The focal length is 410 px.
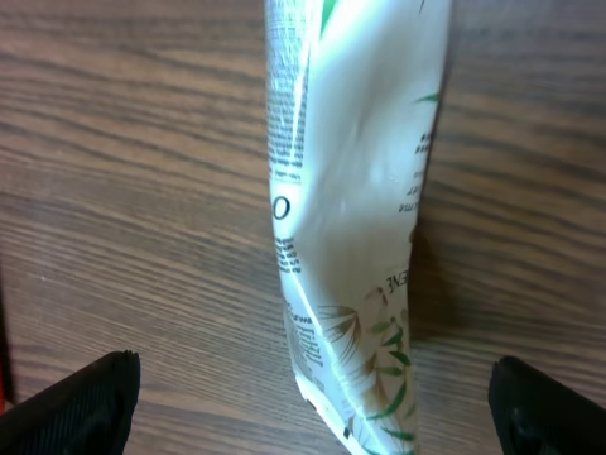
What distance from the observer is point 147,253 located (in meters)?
0.188

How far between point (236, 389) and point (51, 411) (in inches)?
5.63

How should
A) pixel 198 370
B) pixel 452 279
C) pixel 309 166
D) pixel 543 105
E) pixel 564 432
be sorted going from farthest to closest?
pixel 198 370
pixel 452 279
pixel 543 105
pixel 309 166
pixel 564 432

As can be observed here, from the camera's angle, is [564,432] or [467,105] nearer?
[564,432]

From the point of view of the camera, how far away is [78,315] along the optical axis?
21.6 cm

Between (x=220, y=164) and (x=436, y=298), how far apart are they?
0.098 metres

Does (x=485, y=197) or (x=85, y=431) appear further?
(x=485, y=197)

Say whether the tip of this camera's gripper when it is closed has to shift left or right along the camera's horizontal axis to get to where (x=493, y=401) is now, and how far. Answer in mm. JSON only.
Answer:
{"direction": "right", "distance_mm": 42}

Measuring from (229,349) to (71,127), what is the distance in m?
0.120

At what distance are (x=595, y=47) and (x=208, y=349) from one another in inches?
7.42

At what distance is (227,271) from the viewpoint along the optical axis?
0.178 m

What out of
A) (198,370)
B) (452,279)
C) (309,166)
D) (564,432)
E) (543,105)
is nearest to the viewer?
(564,432)

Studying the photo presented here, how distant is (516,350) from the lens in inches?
5.95

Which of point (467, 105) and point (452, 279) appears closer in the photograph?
point (467, 105)

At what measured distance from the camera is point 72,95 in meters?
0.171

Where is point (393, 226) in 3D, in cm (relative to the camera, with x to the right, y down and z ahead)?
(2.8, 0.0, 12.7)

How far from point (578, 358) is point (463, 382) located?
1.66 inches

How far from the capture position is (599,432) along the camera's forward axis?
0.060 metres

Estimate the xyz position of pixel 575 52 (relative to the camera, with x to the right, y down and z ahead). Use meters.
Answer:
(0.079, -0.051, 0.115)

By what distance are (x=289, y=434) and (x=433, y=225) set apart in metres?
0.128

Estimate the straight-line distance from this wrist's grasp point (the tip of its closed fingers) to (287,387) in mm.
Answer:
104

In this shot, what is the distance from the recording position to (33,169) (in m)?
0.191

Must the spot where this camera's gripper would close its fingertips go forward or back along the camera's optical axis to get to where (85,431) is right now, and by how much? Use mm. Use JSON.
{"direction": "back", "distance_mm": 17}

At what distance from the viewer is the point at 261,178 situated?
6.23 inches

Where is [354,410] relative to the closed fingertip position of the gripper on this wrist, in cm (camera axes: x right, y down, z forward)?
(1.2, 1.8, 2.2)

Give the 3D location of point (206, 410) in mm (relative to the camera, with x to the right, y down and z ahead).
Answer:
(-50, 94, 213)

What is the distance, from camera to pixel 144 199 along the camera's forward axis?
0.584 feet
